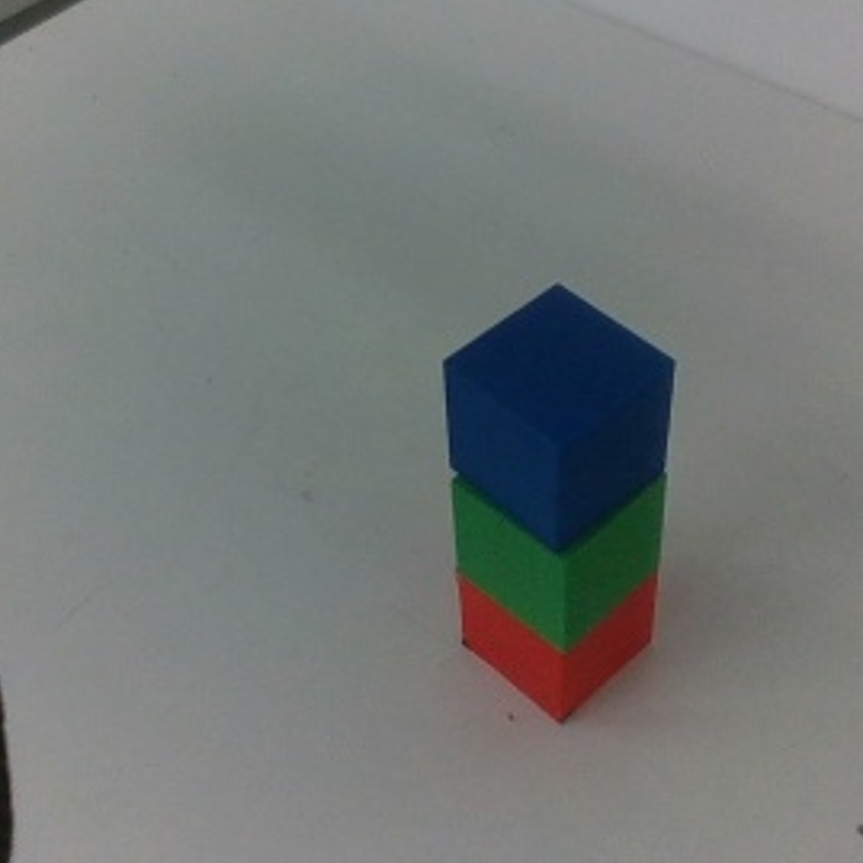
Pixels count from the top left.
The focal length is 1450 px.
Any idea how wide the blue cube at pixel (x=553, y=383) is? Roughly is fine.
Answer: 3 in
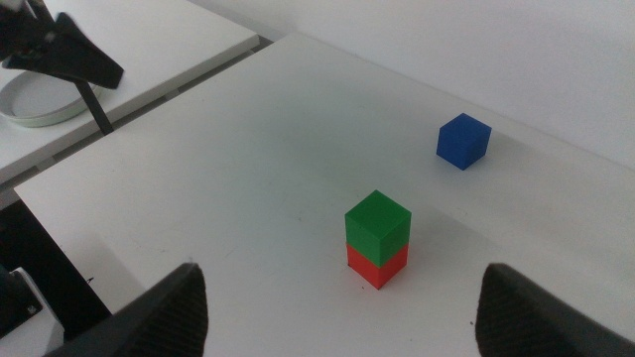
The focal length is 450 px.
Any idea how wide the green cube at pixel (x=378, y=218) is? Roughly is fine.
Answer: 3 in
